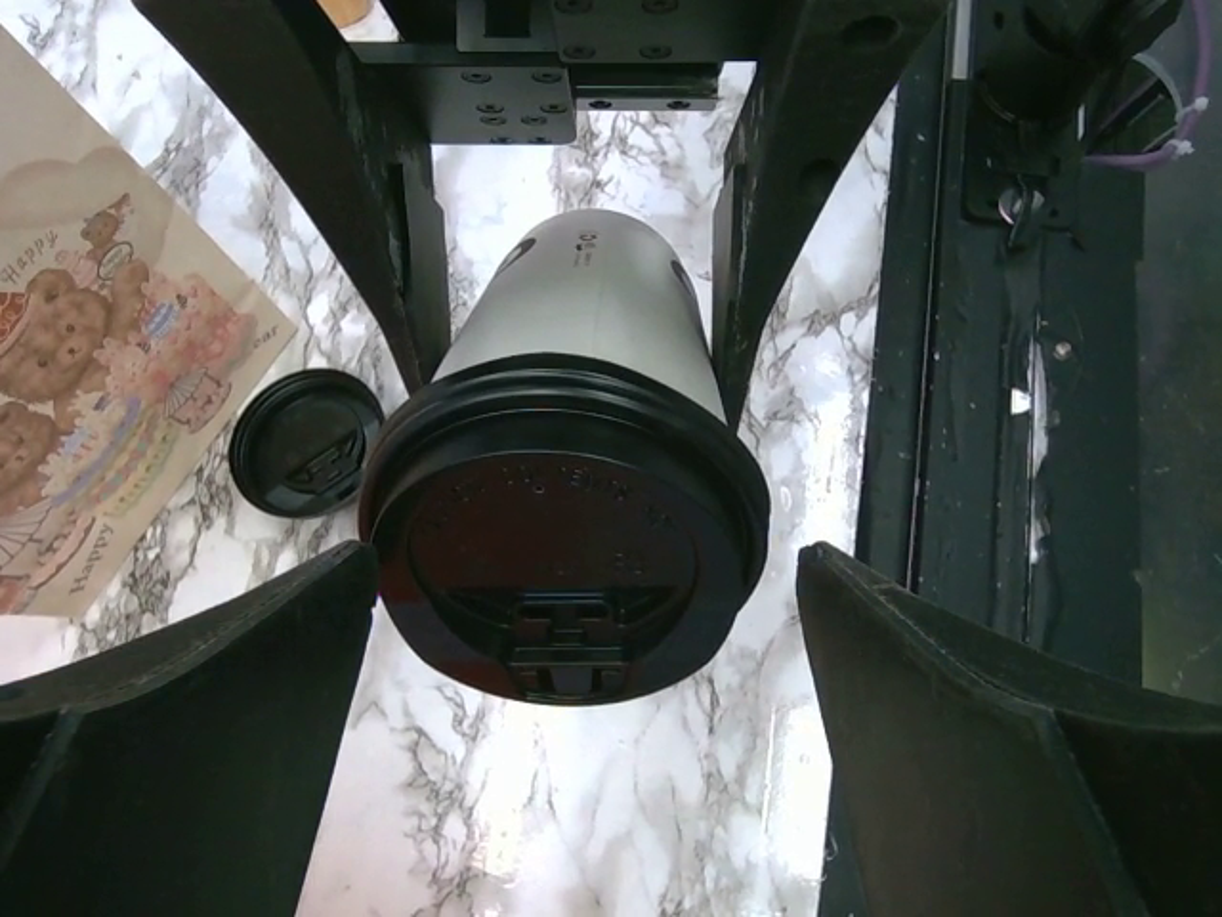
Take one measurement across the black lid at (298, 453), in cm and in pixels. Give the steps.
Real span ~ 8.9 cm
Endpoints: (277, 514), (328, 370)
Span in the image = sqrt((328 - 277)**2 + (514 - 370)**2) = 153 px
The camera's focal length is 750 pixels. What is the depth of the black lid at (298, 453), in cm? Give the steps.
Distance from the camera = focal length * real span / span in the image = 750 * 8.9 / 153 = 43.6 cm
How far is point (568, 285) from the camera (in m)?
0.17
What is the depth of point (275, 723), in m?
0.11
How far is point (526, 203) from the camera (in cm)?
48.9
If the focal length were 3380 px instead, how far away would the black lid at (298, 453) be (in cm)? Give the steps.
Distance from the camera = focal length * real span / span in the image = 3380 * 8.9 / 153 = 196.6 cm
